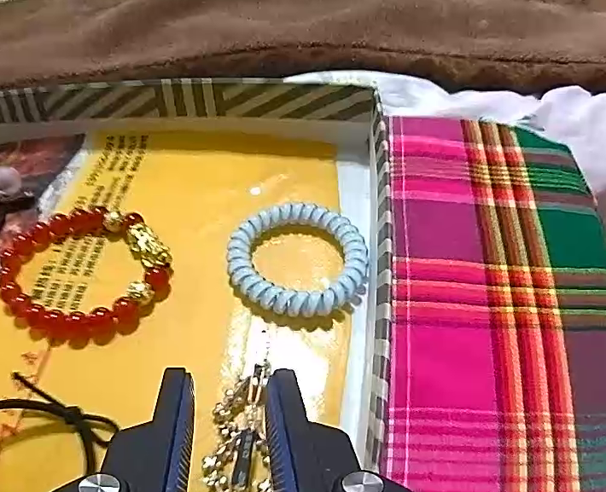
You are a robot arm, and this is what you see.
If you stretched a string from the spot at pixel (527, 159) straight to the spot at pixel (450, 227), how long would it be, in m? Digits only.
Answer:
0.069
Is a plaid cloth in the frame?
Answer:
yep
